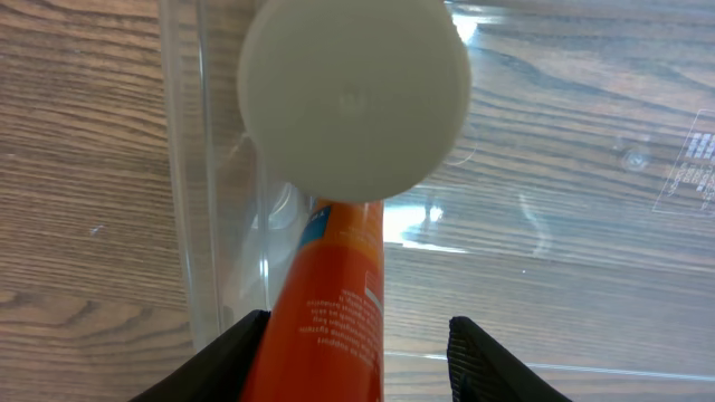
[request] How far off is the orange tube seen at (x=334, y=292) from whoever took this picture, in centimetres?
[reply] Roughly 8.0 cm
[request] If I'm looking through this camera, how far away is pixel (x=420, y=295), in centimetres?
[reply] Roughly 19.7 cm
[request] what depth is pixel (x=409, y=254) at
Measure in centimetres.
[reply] Roughly 18.6 cm
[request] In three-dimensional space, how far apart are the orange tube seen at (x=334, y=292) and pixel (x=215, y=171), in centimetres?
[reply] Roughly 11.3 cm
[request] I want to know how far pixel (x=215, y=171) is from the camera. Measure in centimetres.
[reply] Roughly 16.9 cm
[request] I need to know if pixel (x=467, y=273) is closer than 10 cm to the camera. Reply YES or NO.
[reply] NO
